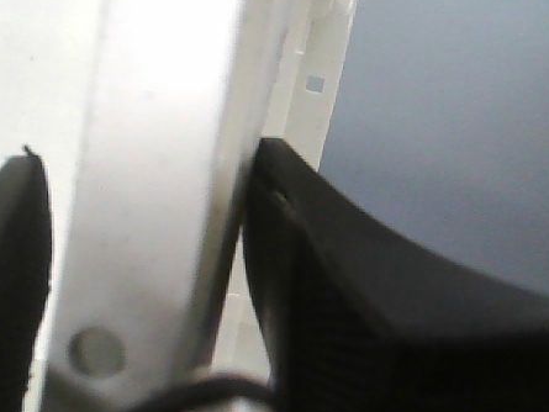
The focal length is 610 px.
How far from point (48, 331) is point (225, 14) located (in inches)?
1.92

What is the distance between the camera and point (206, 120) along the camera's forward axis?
0.271 ft

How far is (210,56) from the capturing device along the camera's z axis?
8.1cm

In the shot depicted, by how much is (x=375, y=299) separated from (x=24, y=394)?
0.228 feet

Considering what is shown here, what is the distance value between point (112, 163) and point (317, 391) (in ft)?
0.133

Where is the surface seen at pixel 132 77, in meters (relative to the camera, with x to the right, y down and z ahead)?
(-0.019, -0.017, 0.082)

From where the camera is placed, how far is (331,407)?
0.240ft

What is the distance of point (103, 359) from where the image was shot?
8.4 centimetres

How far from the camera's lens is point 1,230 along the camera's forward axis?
9.0 cm

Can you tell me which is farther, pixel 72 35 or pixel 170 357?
pixel 72 35

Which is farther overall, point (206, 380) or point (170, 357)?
point (170, 357)

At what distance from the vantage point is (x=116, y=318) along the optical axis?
0.083m

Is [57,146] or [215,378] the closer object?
[215,378]

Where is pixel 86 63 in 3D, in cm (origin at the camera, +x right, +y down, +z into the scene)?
(-7.8, -5.9, 25.6)

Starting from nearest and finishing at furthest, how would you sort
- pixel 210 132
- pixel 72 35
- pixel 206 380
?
pixel 206 380
pixel 210 132
pixel 72 35

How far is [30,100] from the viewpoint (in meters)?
0.260

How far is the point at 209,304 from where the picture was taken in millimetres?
92

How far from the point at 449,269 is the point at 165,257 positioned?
0.123 feet

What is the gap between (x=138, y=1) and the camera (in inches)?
3.20

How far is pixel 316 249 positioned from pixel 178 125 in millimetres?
25

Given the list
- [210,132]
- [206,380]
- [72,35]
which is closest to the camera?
[206,380]

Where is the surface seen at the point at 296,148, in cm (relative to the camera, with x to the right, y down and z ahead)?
(1.0, -2.5, 26.6)

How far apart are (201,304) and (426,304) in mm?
37
